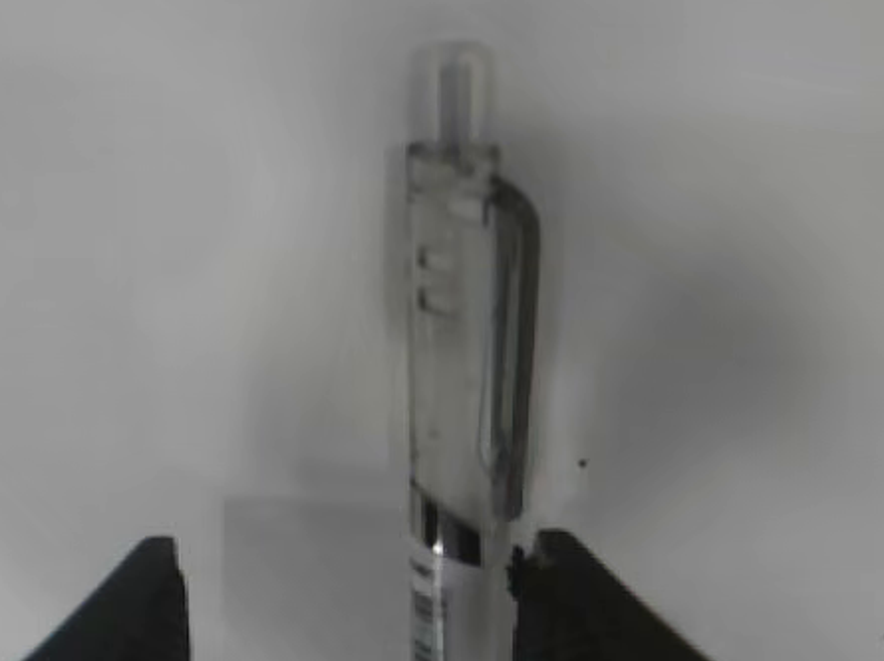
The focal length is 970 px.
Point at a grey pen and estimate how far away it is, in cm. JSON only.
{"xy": [473, 225], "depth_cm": 11.0}
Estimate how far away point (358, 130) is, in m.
0.117
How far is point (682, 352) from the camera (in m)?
0.121
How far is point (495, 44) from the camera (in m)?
0.113
